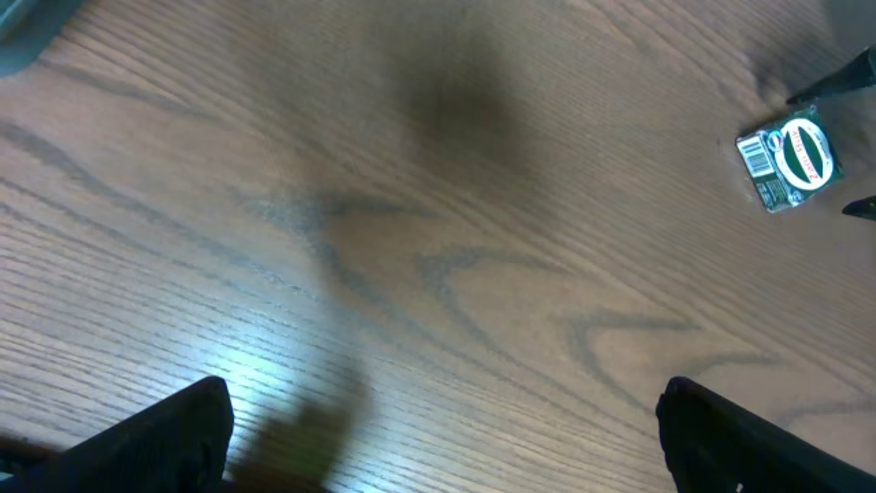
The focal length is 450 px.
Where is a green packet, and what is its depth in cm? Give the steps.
Position in the image: (789, 158)
Endpoints: (774, 122), (808, 198)
Size in the image = √((808 - 774)² + (198 - 122)²) = 83 px
Actual size ≈ 6.3 cm
Distance from the camera = focal length · actual size / size in the image = 450 · 6.3 / 83 = 34.2 cm
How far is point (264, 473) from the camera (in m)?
0.257
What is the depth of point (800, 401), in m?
0.349
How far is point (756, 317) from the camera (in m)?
0.344
